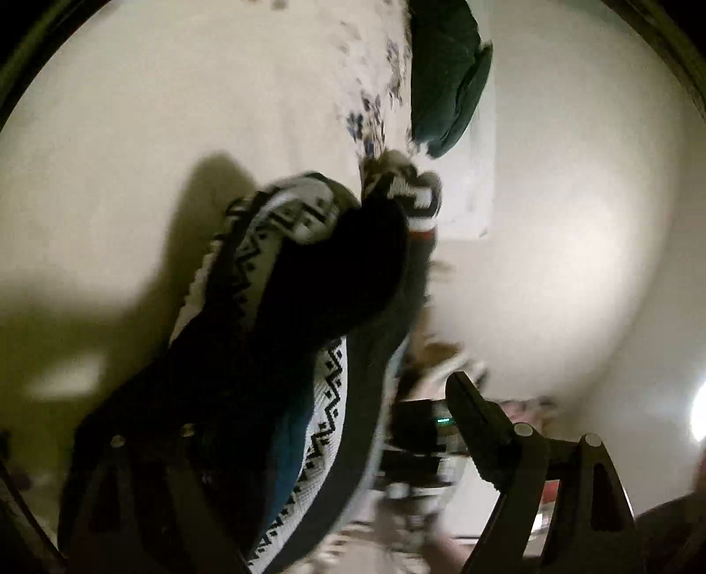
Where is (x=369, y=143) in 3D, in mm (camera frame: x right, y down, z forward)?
(17, -193, 297)

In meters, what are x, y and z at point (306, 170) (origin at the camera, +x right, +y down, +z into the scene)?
(-0.034, -0.088, 0.170)

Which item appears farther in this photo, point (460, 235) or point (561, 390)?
point (561, 390)

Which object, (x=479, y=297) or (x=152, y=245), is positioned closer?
(x=152, y=245)

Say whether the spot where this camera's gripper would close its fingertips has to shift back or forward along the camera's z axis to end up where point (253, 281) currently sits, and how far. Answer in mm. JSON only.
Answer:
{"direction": "back", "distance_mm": 44}

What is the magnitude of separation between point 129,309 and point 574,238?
221.0 cm

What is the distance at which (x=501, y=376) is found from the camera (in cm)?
250.9

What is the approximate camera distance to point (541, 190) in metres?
1.335

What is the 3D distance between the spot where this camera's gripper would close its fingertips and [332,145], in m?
0.179

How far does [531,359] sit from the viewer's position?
2235mm

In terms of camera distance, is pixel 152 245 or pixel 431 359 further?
pixel 431 359

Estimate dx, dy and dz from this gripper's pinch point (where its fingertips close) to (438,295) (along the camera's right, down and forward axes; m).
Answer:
(0.664, -0.052, 1.955)

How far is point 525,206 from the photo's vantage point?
143.5 cm

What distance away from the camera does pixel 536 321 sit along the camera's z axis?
197.0 cm

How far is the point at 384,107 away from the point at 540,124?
146.8 centimetres

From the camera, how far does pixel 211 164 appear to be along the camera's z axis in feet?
0.299

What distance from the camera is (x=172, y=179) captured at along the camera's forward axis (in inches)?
2.96

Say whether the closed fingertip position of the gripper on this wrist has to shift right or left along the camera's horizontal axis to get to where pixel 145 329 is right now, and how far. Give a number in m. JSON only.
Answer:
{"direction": "left", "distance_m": 0.075}

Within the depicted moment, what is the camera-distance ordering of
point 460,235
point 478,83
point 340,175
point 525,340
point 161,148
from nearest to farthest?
point 161,148, point 340,175, point 478,83, point 460,235, point 525,340

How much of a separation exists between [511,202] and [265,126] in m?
1.776

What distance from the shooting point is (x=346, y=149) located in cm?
23.0

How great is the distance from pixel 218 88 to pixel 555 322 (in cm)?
263.1

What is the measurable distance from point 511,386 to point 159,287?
3255mm

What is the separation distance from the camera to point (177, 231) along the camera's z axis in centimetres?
8.3

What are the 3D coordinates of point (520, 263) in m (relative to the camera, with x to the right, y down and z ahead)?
(1.210, -0.254, 1.708)

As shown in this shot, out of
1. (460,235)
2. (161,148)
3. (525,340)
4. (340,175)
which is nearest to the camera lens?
(161,148)

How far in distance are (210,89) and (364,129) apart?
23.6 cm
